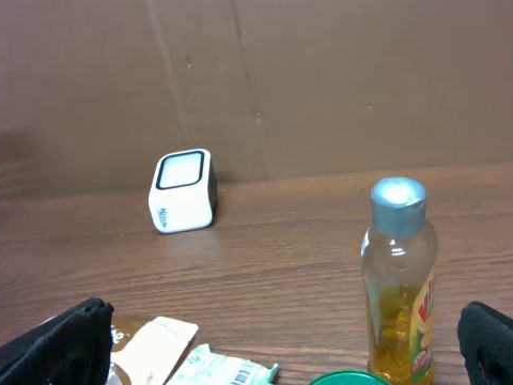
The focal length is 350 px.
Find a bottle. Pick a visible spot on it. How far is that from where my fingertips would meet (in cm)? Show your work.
Where the fingertips would meet: at (293, 318), depth ~ 9.5 cm
Bottle: at (400, 240), depth ~ 19.6 cm
Forward = object depth - fingertip depth = 19.6 - 9.5 = 10.1 cm
Right of the fingertips ~ 6.0 cm
Down from the fingertips ~ -0.7 cm
Straight-line distance = sqrt(forward**2 + right**2 + down**2) = sqrt(10.1**2 + 6.0**2 + (-0.7)**2) = 11.8 cm
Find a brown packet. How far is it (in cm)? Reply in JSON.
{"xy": [151, 338], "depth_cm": 31.0}
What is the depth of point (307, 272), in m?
0.40
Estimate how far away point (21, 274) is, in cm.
48.6
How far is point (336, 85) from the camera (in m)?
0.56
